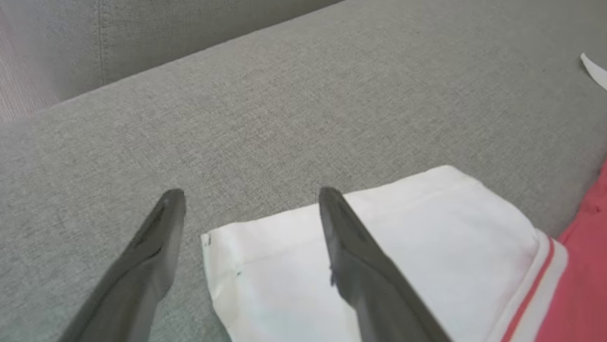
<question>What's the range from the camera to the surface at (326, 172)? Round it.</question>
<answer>Its depth is about 17 centimetres.</answer>
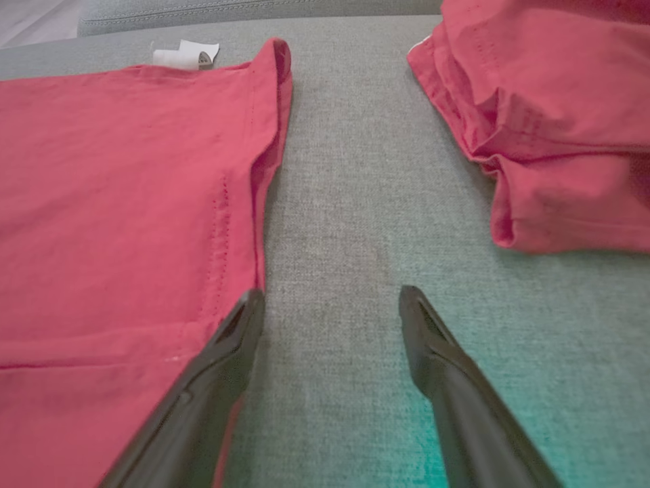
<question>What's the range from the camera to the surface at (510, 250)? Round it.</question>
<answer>Its depth is about 12 centimetres.</answer>
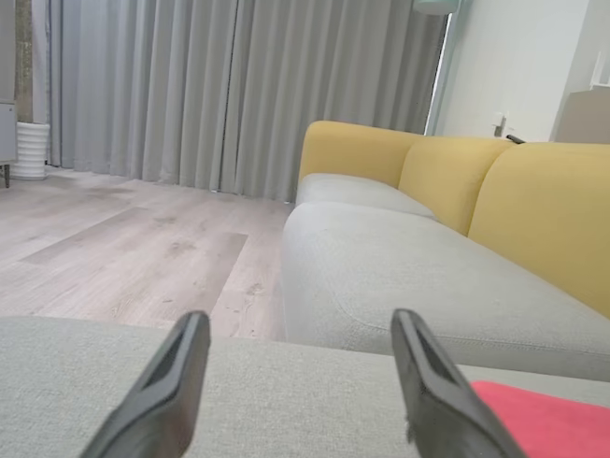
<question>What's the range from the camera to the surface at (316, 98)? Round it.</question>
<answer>Its depth is about 360 centimetres.</answer>
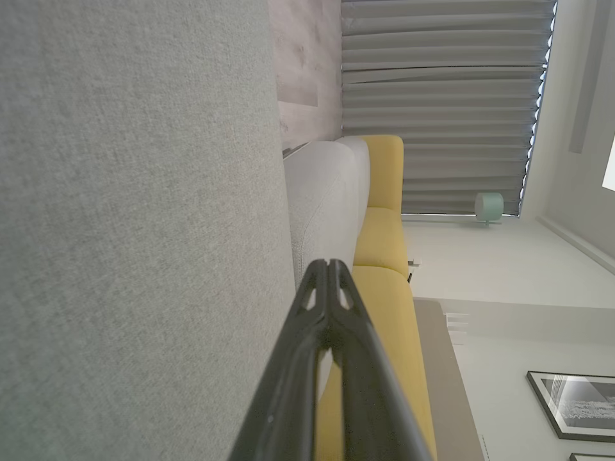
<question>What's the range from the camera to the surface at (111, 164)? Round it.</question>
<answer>Its depth is about 13 centimetres.</answer>
